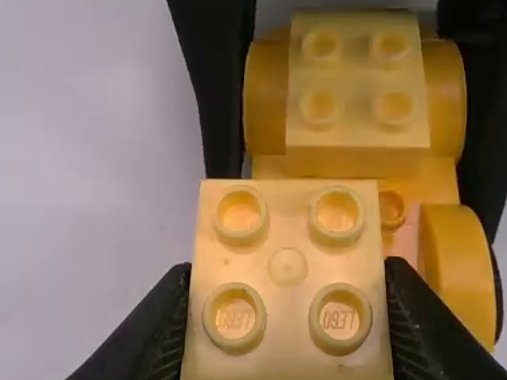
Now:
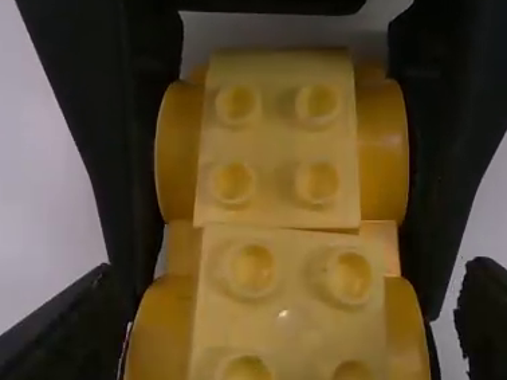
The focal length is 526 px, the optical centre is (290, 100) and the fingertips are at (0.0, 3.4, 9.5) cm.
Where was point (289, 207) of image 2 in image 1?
[368, 130]
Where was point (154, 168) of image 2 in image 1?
[243, 108]
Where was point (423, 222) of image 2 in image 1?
[480, 152]
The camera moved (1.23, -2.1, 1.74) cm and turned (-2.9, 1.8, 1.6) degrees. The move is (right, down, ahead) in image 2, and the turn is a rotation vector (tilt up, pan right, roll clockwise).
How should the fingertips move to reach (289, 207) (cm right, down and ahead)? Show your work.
Match in image 1: (368, 130)
Lens distortion: small
Without the rotation = (368, 130) rotated by (2.9, -1.8, -1.6) degrees = (352, 101)
Shift in y = 101 - 207 = -106 px
Pixels from centre = 101 - 100 = 1 px
Depth = (focal length · move down - pixels from centre · move ahead) / shift = (526 · (-2.1) - 1 · 1.74) / (-106) = (-1104.6 - 1.74) / (-106) = -1106.34 / (-106) = 10.4 cm
Right of the camera = (x - centre x) · depth / focal length = (289 - 290) · 10.4 / 526 = 0.0 cm
Down from the camera = (y - centre y) · depth / focal length = (207 - 100) · 10.4 / 526 = 2.1 cm
From the fingertips = (right, down, depth) - fingertips = (0.0, 2.1, 10.4) - (0.0, 3.4, 9.5) = (0.0, -1.3, 0.9) cm
Between the fingers? maybe
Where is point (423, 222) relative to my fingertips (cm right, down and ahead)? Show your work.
Match in image 1: (480, 152)
Lens distortion: small
Without the rotation = (480, 152) rotated by (2.9, -1.8, -1.6) degrees = (462, 120)
Shift in y = 120 - 222 = -102 px
Pixels from centre = 120 - 100 = 20 px
Depth = (focal length · move down - pixels from centre · move ahead) / shift = (526 · (-2.1) - 20 · 1.74) / (-102) = (-1104.6 - 34.8) / (-102) = -1139.4 / (-102) = 11.2 cm
Right of the camera = (x - centre x) · depth / focal length = (423 - 290) · 11.2 / 526 = 2.8 cm
Down from the camera = (y - centre y) · depth / focal length = (222 - 100) · 11.2 / 526 = 2.6 cm
From the fingertips = (right, down, depth) - fingertips = (2.8, 2.6, 11.2) - (0.0, 3.4, 9.5) = (2.8, -0.8, 1.7) cm
Between the fingers? no
